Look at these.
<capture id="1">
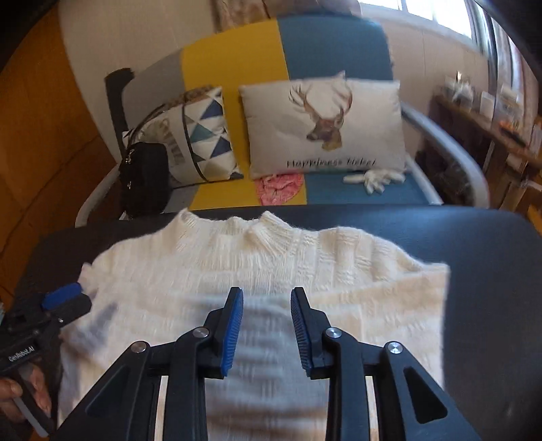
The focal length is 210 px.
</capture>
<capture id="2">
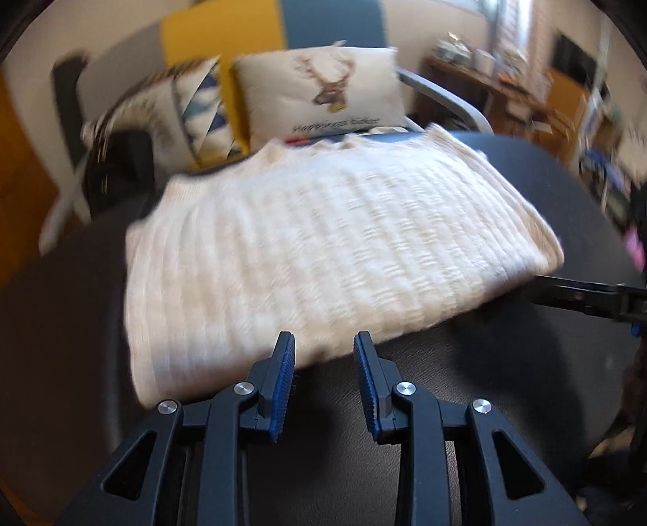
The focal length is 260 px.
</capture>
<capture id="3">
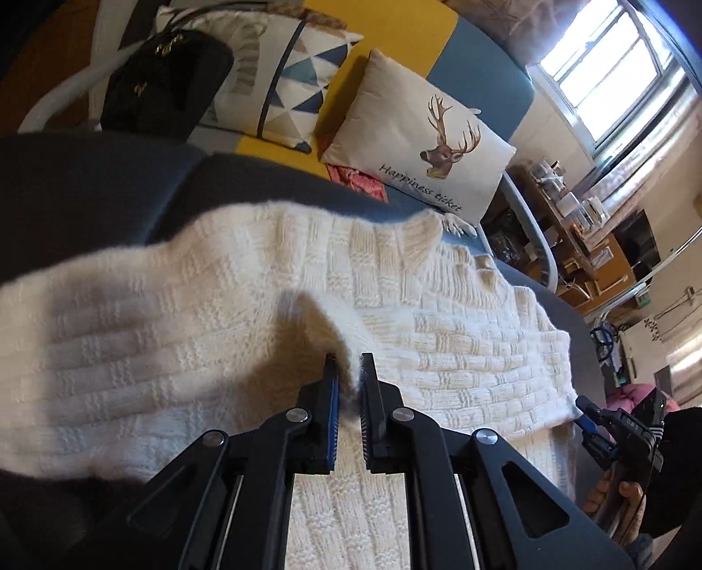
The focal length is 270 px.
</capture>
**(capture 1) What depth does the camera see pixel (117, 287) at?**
20.5 centimeters

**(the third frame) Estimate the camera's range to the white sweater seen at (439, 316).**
21.7 centimeters

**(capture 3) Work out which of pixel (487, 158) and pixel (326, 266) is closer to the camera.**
pixel (326, 266)

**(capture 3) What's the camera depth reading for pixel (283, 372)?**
13.7 centimeters

